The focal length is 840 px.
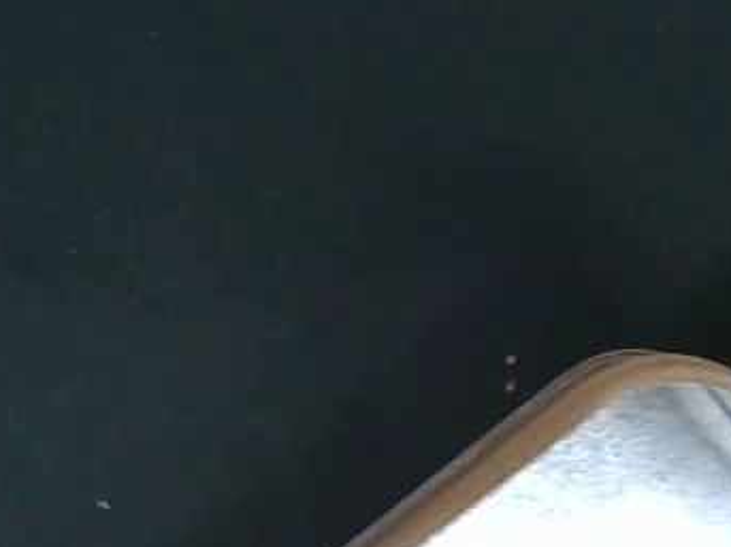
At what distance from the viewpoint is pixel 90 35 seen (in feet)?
0.663

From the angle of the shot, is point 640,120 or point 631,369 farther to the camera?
point 640,120

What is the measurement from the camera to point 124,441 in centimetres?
19.3

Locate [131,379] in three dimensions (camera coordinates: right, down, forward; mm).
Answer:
(-54, 25, 194)

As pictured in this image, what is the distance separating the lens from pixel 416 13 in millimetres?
186

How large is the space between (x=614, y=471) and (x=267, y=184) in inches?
3.84

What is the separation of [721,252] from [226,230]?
10.7 cm

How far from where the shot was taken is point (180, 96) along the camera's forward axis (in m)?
0.196

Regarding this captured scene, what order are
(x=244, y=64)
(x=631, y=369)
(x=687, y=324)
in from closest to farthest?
(x=631, y=369)
(x=687, y=324)
(x=244, y=64)

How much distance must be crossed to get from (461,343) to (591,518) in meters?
0.046

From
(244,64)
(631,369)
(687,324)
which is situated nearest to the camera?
(631,369)

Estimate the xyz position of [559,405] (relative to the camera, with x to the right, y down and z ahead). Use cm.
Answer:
(3.0, 2.0, 12.5)

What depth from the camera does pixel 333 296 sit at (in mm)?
185

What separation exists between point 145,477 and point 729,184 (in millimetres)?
143

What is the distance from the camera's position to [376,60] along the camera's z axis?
18.7cm

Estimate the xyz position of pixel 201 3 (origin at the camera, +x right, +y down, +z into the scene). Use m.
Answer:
(-0.036, -0.060, 0.197)

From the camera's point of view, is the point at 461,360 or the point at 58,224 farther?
the point at 58,224

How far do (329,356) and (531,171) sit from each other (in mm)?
59

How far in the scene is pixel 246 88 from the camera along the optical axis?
19.3 centimetres

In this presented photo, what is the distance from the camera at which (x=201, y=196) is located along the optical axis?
19.4 centimetres

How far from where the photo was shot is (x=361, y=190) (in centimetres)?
18.6

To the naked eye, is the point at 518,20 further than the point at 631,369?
Yes

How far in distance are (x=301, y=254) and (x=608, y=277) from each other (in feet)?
0.218
